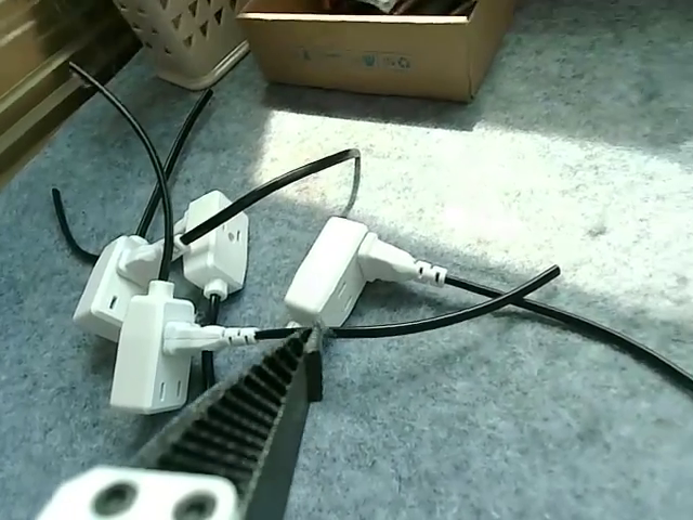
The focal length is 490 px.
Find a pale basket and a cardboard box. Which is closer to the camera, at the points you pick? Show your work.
Pale basket: pixel (178, 38), depth ~ 33.1 cm
Cardboard box: pixel (368, 44), depth ~ 27.7 cm
Compare the depths: 27.7 < 33.1
Closer to the camera: cardboard box
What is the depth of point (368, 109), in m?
0.301
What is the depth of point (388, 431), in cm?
19.3
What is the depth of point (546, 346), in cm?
19.4
